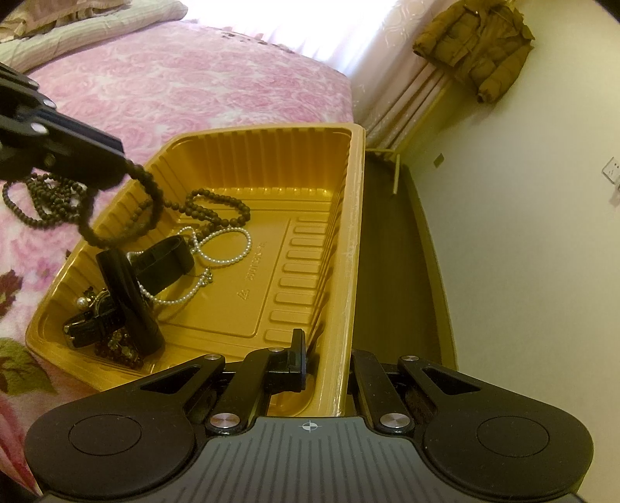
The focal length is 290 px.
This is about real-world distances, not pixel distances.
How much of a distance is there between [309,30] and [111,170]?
5.900 ft

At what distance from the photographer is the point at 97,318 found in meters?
0.148

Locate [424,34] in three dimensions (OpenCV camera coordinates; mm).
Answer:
(630, -1286, 1111)

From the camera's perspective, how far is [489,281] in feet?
3.397

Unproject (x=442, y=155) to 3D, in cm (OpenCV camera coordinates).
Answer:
(84.6, -71.7, 161.2)

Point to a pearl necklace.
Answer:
(229, 247)

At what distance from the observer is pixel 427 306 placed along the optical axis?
1.292 metres

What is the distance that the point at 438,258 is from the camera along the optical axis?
4.625 ft

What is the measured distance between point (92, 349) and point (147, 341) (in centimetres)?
4.8

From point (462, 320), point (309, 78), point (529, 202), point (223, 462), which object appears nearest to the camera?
point (223, 462)

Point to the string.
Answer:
[46,201]

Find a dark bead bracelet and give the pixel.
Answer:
[217, 206]

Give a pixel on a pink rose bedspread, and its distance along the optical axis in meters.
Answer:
(174, 77), 0.486 meters

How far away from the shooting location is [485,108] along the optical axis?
1280 mm

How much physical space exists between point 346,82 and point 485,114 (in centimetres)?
95.9

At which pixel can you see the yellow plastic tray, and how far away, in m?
(271, 129), 0.255 m

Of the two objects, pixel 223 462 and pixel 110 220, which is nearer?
pixel 223 462

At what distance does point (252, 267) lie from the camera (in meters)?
0.217

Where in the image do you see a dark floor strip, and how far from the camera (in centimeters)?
[391, 252], 141.4 centimeters

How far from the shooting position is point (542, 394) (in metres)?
0.630

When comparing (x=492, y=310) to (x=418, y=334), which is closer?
(x=492, y=310)

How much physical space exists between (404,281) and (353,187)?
123.9cm

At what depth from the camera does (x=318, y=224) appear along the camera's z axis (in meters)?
0.241
